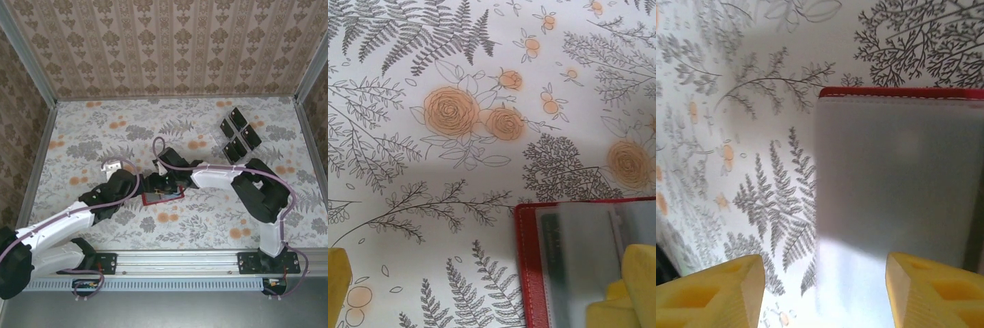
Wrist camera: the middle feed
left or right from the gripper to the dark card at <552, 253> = right
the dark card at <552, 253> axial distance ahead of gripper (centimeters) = 6.3
